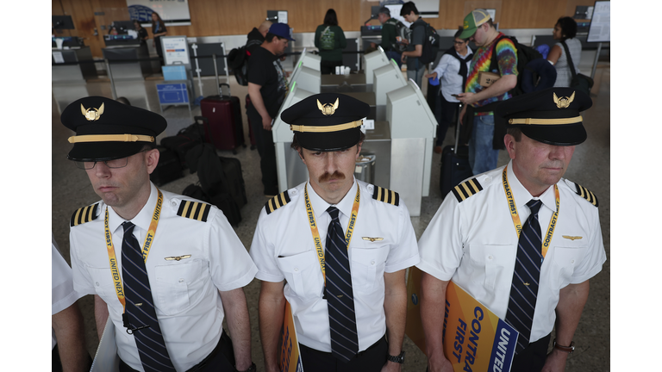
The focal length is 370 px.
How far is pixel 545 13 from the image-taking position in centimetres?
1326

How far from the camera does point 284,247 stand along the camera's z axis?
129 cm

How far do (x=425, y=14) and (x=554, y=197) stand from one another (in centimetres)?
1368

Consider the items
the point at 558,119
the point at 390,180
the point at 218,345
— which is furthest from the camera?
the point at 390,180

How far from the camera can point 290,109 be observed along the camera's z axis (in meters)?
1.22

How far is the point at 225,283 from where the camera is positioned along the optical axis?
4.35 ft

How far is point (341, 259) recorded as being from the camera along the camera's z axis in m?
1.26

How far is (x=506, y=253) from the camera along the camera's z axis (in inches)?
51.9

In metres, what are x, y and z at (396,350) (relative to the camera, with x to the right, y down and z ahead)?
(0.25, 0.62, 1.39)

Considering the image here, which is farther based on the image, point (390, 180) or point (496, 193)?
point (390, 180)

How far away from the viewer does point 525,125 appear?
4.14 feet

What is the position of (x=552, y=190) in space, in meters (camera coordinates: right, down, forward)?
(0.81, 0.02, 1.35)

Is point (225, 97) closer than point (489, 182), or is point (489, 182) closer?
point (489, 182)

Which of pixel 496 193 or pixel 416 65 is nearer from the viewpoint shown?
pixel 496 193

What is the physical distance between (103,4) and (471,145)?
50.0 feet

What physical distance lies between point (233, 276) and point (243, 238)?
2.00m

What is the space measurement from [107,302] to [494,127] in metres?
2.95

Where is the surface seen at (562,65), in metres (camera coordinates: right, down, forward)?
(2.75, -1.43, 4.39)

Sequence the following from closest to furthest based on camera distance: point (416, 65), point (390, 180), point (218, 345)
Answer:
1. point (218, 345)
2. point (390, 180)
3. point (416, 65)

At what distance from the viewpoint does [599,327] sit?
2309 millimetres

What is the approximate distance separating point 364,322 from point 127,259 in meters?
0.83

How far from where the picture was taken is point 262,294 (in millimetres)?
1346

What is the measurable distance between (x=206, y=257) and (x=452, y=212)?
0.89m
